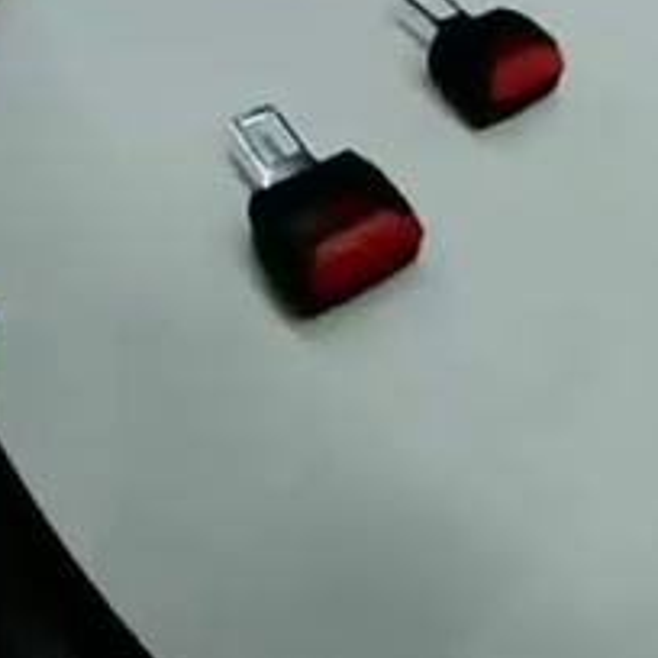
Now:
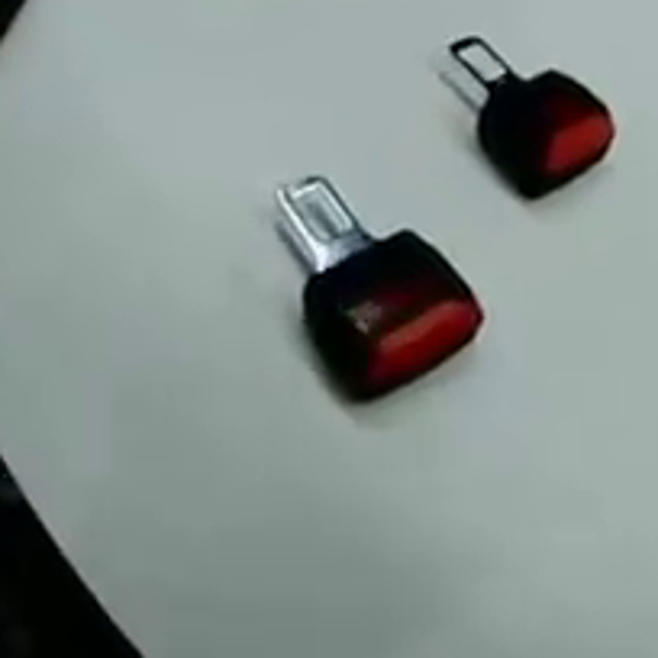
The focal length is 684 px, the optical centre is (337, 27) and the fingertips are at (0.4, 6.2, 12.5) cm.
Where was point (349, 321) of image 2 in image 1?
[291, 234]
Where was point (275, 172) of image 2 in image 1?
[231, 107]
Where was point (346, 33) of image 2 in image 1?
out of view
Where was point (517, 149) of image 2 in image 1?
[465, 81]
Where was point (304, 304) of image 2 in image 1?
[251, 223]
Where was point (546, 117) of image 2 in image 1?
[493, 49]
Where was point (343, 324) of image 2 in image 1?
[286, 238]
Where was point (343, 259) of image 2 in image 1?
[287, 178]
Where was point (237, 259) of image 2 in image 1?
[198, 198]
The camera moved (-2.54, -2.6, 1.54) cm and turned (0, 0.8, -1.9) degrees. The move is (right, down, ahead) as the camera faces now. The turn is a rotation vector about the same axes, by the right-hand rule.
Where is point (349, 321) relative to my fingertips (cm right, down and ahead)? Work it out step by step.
Same point in image 1: (291, 234)
Lens distortion: too large to triangulate
Depth ≈ 20.9 cm
Right of the camera ≈ 0.4 cm
Down from the camera ≈ 9.6 cm
Offset = (right, down, depth) - fingertips = (0.4, 9.6, 20.9) - (0.4, 6.2, 12.5) = (0.0, 3.4, 8.4) cm
Between the fingers? no
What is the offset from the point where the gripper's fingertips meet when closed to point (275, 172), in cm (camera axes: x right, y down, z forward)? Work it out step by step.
Same point in image 1: (231, 107)
Lens distortion: small
Corrected for the turn = (231, 107) rotated by (0, -0.8, 1.9) degrees = (219, 103)
Parallax in y = 103 - 172 = -69 px
Pixels from centre = 103 - 27 = 76 px
Depth = (focal length * move down - pixels from centre * move ahead) / parallax = (684 * (-2.6) - 76 * 1.54) / (-69) = (-1778.4 - 117.04) / (-69) = -1895.44 / (-69) = 27.5 cm
Right of the camera = (x - centre x) * depth / focal length = (275 - 337) * 27.5 / 684 = -2.5 cm
Down from the camera = (y - centre y) * depth / focal length = (172 - 27) * 27.5 / 684 = 5.8 cm
Offset = (right, down, depth) - fingertips = (-2.5, 5.8, 27.5) - (0.4, 6.2, 12.5) = (-2.9, -0.4, 15.0) cm
Between the fingers? no
